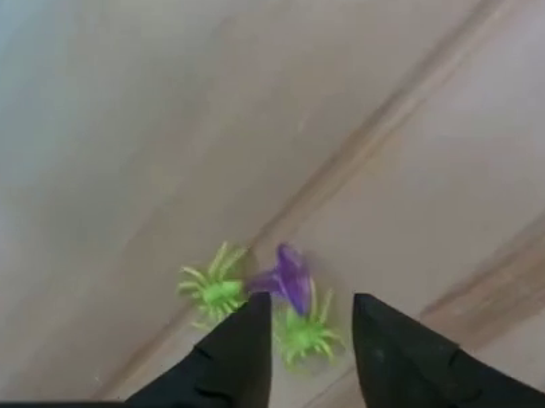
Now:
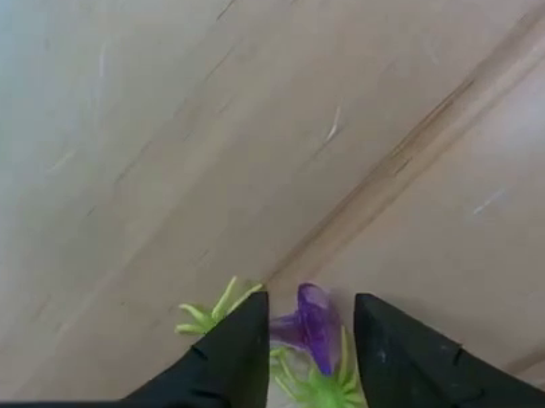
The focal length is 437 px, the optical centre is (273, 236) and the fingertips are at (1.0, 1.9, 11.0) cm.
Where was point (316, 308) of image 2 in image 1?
[293, 265]
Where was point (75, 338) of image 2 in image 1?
[85, 305]
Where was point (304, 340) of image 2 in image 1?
[282, 289]
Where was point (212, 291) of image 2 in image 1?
[207, 253]
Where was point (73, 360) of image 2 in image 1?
[82, 325]
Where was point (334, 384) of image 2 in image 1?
[307, 324]
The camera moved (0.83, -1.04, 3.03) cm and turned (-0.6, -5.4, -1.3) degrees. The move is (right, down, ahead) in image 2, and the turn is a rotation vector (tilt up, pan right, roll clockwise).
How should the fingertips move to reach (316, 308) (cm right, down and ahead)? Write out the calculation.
Same point in image 1: (293, 265)
Lens distortion: small
Corrected for the turn = (293, 265) rotated by (0.6, 5.4, 1.3) degrees = (334, 262)
Disparity in y = 262 − 308 = -46 px
Pixels from centre = 262 − 236 = 26 px
Depth = (focal length × move down − pixels from centre × move ahead) ÷ disparity = (437 × (-1.04) − 26 × 3.03) ÷ (-46) = (-454.48 − 78.78) ÷ (-46) = -533.26 ÷ (-46) = 11.6 cm
Right of the camera = (x − centre x) × depth ÷ focal length = (316 − 273) × 11.6 ÷ 437 = 1.1 cm
Down from the camera = (y − centre y) × depth ÷ focal length = (308 − 236) × 11.6 ÷ 437 = 1.9 cm
Offset = (right, down, depth) − fingertips = (1.1, 1.9, 11.6) − (1.0, 1.9, 11.0) = (0.1, 0.0, 0.6) cm
Between the fingers? maybe
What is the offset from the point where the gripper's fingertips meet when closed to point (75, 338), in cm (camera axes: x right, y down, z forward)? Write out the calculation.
Same point in image 1: (85, 305)
Lens distortion: small
Corrected for the turn = (85, 305) rotated by (0.6, 5.4, 1.3) degrees = (131, 294)
Disparity in x = 131 − 75 = 56 px
Pixels from centre = 131 − 273 = -142 px
Depth = (focal length × move right − pixels from centre × move ahead) ÷ disparity = (437 × 0.83 − (-142) × 3.03) ÷ 56 = (362.71 − (-430.26)) ÷ 56 = 792.97 ÷ 56 = 14.2 cm
Right of the camera = (x − centre x) × depth ÷ focal length = (75 − 273) × 14.2 ÷ 437 = -6.4 cm
Down from the camera = (y − centre y) × depth ÷ focal length = (338 − 236) × 14.2 ÷ 437 = 3.3 cm
Offset = (right, down, depth) − fingertips = (-6.4, 3.3, 14.2) − (1.0, 1.9, 11.0) = (-7.4, 1.4, 3.2) cm
Between the fingers? no
